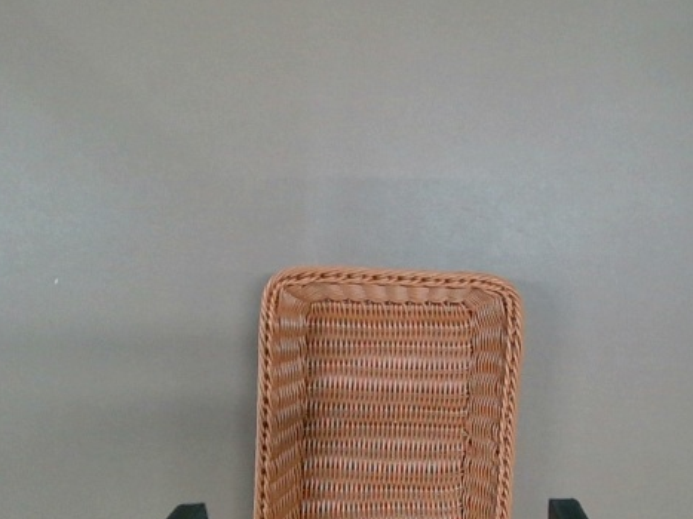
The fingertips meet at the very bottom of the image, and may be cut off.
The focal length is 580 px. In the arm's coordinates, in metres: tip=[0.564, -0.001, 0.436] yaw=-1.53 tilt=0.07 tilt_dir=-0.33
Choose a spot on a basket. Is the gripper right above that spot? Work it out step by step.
Basket: at (389, 367)
Where the gripper would land: (392, 339)
Error right in the picture ≈ -0.003 m
Error up in the picture ≈ -0.028 m
Picture right, in the arm's axes = (cos(yaw), sin(yaw)) = (cos(-1.53), sin(-1.53)) = (0.041, -0.999)
Picture up, in the arm's axes = (-sin(yaw), cos(yaw)) = (0.999, 0.041)
Move = error right × picture right + error up × picture up = -0.003 × (0.041, -0.999) + (-0.028) × (0.999, 0.041) = (-0.028, 0.002) m
Target = tip + move = (0.564, -0.001) + (-0.028, 0.002) = (0.536, 0.001) m
Distance to move = √((-0.028)² + 0.002²) = 0.028 m
Lined up (within 0.02 m)? 0.028 ≥ 0.02, so no
